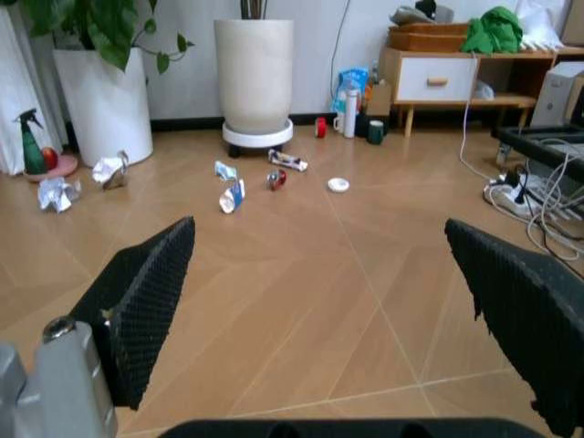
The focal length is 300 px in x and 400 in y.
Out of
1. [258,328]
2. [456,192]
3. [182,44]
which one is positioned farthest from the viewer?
[182,44]

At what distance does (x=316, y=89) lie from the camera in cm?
197.7

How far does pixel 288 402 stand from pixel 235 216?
63.9 cm

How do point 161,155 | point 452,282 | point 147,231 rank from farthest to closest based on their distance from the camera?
point 161,155 > point 147,231 > point 452,282

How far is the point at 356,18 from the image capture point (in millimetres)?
1867

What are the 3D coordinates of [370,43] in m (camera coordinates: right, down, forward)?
(0.545, -0.874, 1.929)

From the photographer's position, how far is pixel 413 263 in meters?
0.928

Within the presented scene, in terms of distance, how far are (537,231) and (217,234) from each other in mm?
1164

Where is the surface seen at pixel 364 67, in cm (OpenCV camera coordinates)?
(51.3, -77.2, 197.1)

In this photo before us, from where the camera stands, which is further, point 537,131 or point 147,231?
point 537,131

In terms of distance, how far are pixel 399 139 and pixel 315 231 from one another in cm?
106.6

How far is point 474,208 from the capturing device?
3.907 ft

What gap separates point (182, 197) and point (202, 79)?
87.5 cm

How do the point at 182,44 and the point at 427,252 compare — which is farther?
the point at 182,44

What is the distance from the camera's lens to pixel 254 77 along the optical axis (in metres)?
1.389

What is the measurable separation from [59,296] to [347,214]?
942 millimetres

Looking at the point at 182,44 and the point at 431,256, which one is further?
the point at 182,44

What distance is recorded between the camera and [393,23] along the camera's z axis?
190.9 centimetres

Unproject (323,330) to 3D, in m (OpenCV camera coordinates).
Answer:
(0.087, 0.207, 0.727)

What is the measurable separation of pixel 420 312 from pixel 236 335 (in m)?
0.483

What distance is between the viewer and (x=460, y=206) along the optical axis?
120.7 cm

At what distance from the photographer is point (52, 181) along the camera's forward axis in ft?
3.664

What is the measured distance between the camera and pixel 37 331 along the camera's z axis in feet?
2.307
